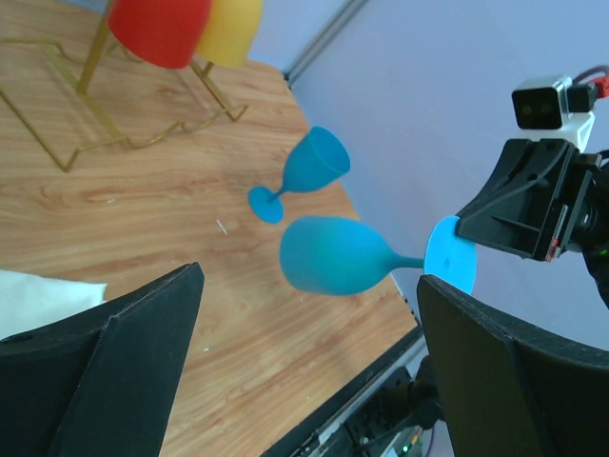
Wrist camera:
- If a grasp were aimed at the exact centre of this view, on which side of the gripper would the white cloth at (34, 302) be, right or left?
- Left.
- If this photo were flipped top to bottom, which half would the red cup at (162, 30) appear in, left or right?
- Left.
